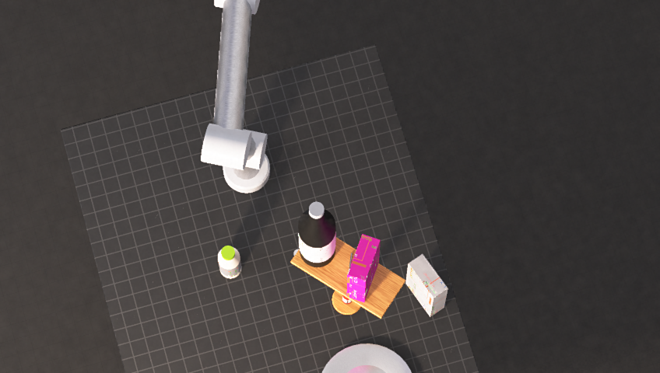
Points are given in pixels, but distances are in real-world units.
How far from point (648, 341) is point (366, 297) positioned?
4.093 feet

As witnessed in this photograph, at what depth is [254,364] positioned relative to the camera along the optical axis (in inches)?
184.61

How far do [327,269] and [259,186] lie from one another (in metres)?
0.369

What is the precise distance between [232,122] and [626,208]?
5.213 ft

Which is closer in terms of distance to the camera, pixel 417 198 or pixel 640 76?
pixel 417 198

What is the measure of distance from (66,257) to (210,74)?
623 millimetres

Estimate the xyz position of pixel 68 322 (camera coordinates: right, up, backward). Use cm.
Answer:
(-67.0, -35.0, -548.9)

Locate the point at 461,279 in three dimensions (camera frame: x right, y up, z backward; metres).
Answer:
(0.340, -0.240, -5.521)

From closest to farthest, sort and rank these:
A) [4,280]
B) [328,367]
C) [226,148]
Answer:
[226,148], [328,367], [4,280]

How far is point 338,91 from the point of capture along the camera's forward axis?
487.8 centimetres

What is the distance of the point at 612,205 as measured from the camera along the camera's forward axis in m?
5.580

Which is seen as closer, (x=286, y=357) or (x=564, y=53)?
(x=286, y=357)

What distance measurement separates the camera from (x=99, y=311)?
18.037ft

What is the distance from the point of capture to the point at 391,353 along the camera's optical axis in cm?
468.1

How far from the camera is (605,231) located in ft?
18.239

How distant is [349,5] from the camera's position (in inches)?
226.32

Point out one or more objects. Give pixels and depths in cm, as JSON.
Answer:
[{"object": "box", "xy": [363, 268], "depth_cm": 431.3}]

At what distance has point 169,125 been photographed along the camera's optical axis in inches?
191.12
